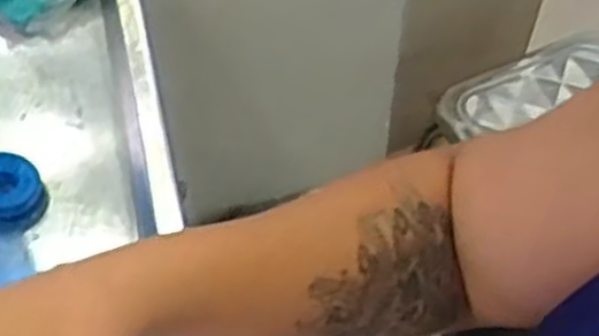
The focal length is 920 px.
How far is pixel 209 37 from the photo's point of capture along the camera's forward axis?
1.026m

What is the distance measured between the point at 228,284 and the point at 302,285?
0.044 meters

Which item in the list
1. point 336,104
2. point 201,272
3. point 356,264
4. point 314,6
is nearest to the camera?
point 201,272

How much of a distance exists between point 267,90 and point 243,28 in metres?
0.098

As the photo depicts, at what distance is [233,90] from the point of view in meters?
1.088

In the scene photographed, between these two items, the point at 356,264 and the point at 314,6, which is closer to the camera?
the point at 356,264

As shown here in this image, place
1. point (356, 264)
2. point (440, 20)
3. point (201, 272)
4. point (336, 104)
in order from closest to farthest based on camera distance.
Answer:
point (201, 272) < point (356, 264) < point (336, 104) < point (440, 20)

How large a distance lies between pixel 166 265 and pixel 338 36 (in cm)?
76.4

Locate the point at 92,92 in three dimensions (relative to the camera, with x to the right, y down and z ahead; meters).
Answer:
(-0.173, -0.063, 0.767)

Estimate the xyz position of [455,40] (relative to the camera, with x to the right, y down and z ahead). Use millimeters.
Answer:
(251, -204, 1489)

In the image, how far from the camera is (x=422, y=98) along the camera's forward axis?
1.570m

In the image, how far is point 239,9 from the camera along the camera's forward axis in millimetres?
1013

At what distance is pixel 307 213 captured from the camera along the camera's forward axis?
1.351ft

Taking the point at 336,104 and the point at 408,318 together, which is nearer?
the point at 408,318

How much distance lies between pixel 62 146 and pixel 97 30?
0.393ft

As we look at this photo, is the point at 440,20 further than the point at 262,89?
Yes

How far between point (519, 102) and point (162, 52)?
488mm

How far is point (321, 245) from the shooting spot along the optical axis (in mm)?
408

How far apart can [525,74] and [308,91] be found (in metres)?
0.321

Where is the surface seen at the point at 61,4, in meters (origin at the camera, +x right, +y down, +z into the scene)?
(-0.205, -0.141, 0.789)

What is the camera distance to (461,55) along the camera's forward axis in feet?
4.992

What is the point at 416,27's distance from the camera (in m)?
1.448

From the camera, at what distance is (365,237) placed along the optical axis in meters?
0.416
